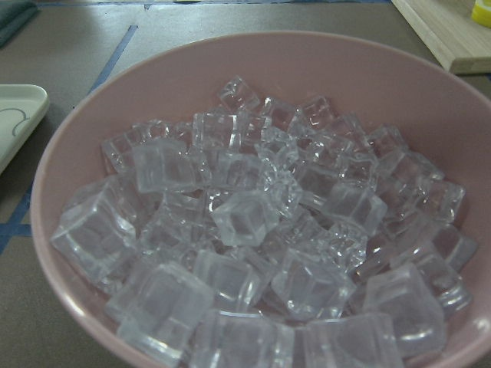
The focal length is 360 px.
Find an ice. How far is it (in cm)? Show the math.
Pixel: (173, 300)
Edge pixels: (137, 295), (194, 328)
Size in the image = √((194 − 137)² + (328 − 295)²) = 66 px
Physical size ≈ 2.4 cm
Distance = focal length × physical size ÷ size in the image = 360 × 2.4 ÷ 66 = 13.1 cm
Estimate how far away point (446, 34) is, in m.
0.38
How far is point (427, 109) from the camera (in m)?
0.19
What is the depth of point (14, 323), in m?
0.20
